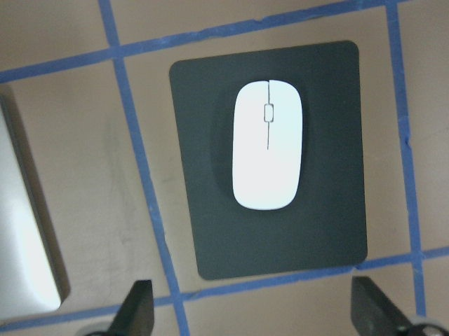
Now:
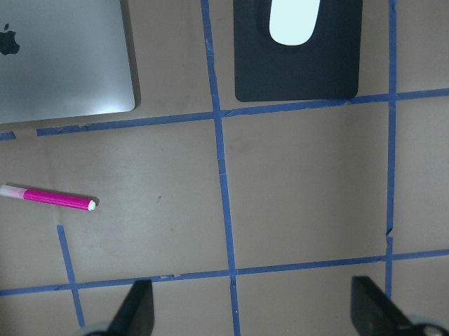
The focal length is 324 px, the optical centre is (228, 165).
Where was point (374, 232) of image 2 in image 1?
out of view
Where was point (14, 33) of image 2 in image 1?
out of view
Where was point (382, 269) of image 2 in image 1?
out of view
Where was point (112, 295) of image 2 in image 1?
out of view
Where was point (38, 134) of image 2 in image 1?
out of view
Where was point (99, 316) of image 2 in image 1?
out of view
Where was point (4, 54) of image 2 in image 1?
out of view
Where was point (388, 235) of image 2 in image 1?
out of view
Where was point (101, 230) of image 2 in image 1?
out of view
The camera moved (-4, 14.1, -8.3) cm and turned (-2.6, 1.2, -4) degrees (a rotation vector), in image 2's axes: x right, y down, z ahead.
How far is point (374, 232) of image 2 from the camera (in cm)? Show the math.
In image 1: out of view, so can't triangulate
Depth by eye ≈ 48.4 cm
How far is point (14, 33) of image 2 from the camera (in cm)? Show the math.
In image 1: out of view, so can't triangulate
Depth by eye ≈ 41.5 cm
